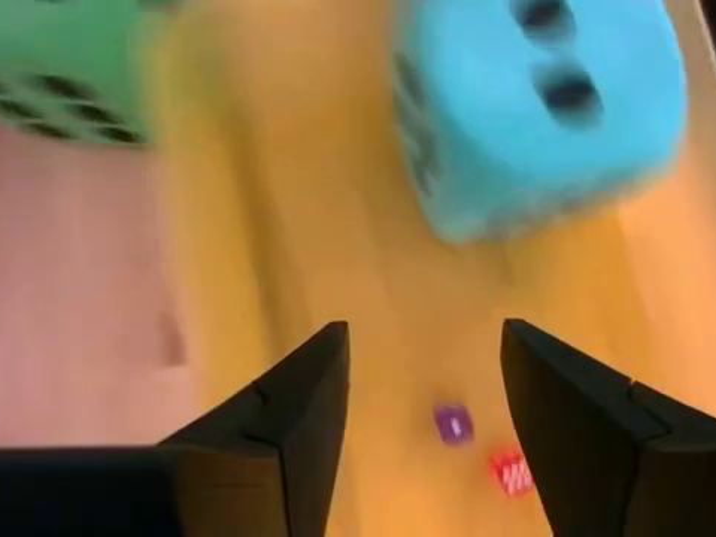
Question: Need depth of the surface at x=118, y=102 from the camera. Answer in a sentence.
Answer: The camera sees the surface at x=118, y=102 at a depth of 177 millimetres.

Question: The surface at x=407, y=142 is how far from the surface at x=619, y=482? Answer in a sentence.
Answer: Measured in 3D, the distance from the surface at x=619, y=482 to the surface at x=407, y=142 is 165 millimetres.

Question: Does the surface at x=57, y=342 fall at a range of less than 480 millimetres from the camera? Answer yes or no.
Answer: Yes

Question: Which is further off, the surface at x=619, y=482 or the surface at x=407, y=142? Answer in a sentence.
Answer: Of the pair the surface at x=619, y=482 and the surface at x=407, y=142, the one farther out is the surface at x=407, y=142.

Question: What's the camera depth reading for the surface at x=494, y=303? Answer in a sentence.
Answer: Measured from the camera, the surface at x=494, y=303 is 216 millimetres away.

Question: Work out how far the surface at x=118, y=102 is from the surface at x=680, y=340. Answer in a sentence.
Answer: The segment joining the surface at x=118, y=102 and the surface at x=680, y=340 has a length of 251 millimetres.

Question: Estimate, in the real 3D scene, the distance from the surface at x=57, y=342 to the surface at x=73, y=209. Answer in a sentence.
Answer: The surface at x=73, y=209 lies at a distance from the surface at x=57, y=342 of about 59 millimetres.

